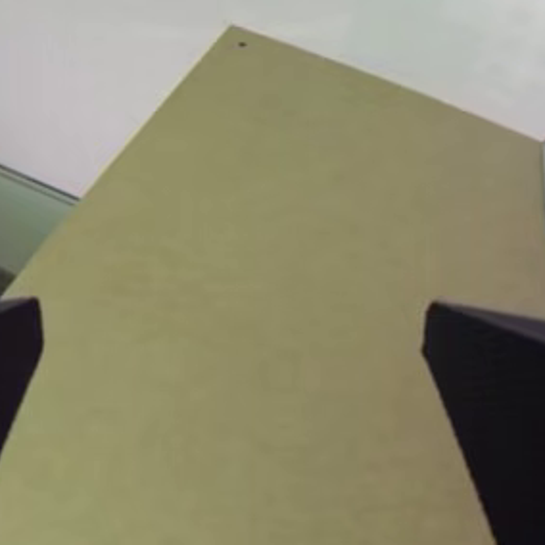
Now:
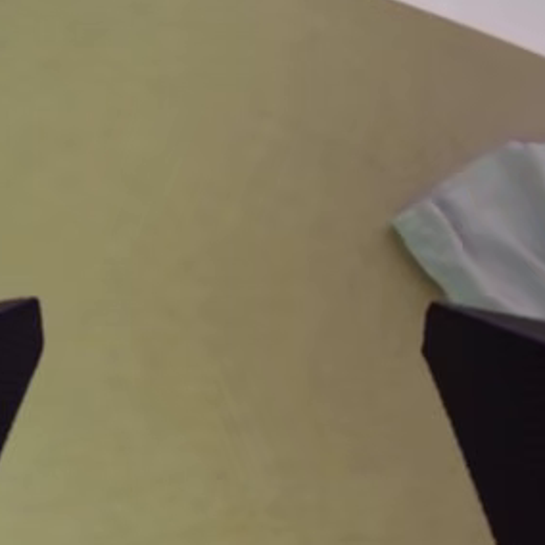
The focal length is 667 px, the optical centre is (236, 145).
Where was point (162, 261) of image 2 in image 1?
[413, 314]
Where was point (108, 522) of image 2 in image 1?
[358, 487]
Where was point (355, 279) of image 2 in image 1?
out of view
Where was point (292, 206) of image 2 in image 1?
[504, 290]
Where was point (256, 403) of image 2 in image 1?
hidden
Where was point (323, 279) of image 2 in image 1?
hidden
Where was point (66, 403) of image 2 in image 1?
[337, 399]
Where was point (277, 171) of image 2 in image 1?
[494, 266]
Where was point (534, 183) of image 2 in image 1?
out of view
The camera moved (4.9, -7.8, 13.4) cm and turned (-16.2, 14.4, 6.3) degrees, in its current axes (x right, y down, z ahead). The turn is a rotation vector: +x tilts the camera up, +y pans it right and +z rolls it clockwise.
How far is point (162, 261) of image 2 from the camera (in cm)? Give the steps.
Same point in image 1: (413, 314)
Lens distortion: too large to triangulate
Depth by eye ≈ 32.7 cm
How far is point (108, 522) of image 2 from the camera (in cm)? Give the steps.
Same point in image 1: (358, 487)
Lens distortion: too large to triangulate
Depth by eye ≈ 25.3 cm
